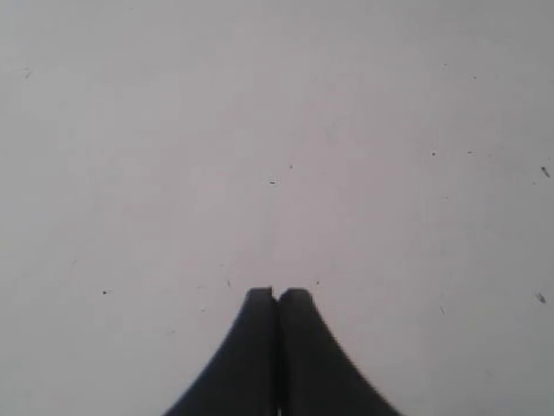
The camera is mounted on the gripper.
Query: Could you estimate how far point x=349, y=22 is from the camera in metres?
Result: 0.425
Query: Find the distance between point x=48, y=138 and point x=371, y=129. Report lengths in metres.
Result: 0.220
Query: Going by depth from the camera, is point x=48, y=138 the nearer one relative to point x=371, y=129? Return a boolean.
Result: False
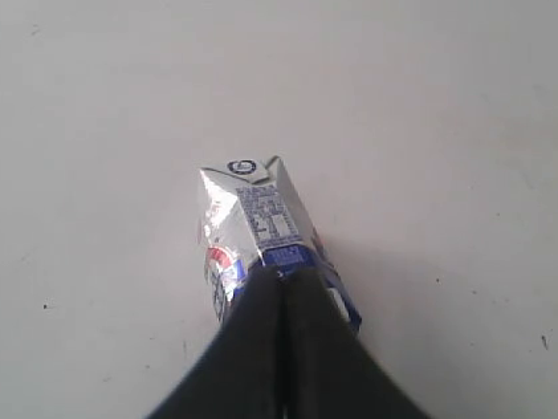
Query: Could you estimate how far point x=447, y=179 is from the camera in metres?
Result: 0.404
Query: Find the distance between point x=39, y=0 and point x=447, y=179. Report lengths in metres.
Result: 0.343
Query: Going by depth from the camera, is point x=440, y=145 the nearer one relative to point x=39, y=0? Return a boolean.
Result: True
